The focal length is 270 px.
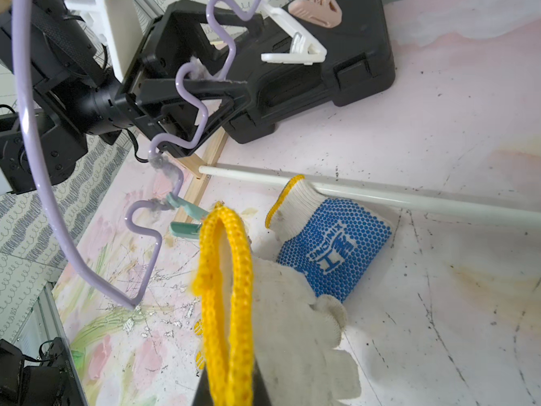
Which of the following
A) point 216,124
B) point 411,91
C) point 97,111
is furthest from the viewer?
point 411,91

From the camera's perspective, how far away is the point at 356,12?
0.340 metres

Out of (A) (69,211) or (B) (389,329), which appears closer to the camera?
(B) (389,329)

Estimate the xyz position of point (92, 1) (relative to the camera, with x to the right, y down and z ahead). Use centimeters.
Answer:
(-11.8, -12.4, 16.0)

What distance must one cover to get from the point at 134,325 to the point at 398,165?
1.406 ft

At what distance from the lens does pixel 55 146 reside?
227 millimetres

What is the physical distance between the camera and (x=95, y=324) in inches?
18.24

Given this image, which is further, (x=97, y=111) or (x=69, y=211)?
(x=69, y=211)

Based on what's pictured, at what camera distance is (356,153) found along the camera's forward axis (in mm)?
341

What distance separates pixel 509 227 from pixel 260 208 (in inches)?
9.44

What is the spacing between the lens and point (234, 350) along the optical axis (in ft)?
0.223

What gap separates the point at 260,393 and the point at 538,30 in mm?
392

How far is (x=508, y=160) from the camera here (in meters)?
0.268

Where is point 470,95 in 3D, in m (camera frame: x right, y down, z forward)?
(0.193, -0.100, 0.305)

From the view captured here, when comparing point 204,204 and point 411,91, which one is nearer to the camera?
point 411,91

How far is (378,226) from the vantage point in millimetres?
275

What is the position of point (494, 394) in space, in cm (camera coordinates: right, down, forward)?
(14.9, 12.2, 21.6)

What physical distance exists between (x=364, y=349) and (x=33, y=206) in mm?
738

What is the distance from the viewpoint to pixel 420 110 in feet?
1.063

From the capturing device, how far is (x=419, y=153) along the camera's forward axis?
1.002 ft

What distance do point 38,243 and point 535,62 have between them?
90.7cm

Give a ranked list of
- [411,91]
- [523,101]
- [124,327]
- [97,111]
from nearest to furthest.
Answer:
[97,111], [523,101], [411,91], [124,327]

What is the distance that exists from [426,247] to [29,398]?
0.588m
